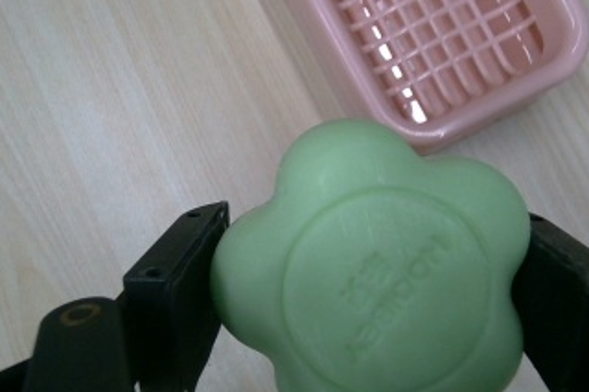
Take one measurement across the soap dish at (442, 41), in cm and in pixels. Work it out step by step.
True size ≈ 8.2 cm
Opposite edges: (339, 63), (580, 63)
Size in pixels = 580 - 339 = 241 px
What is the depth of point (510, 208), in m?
0.075
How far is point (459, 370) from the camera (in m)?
0.071
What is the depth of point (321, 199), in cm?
6.8
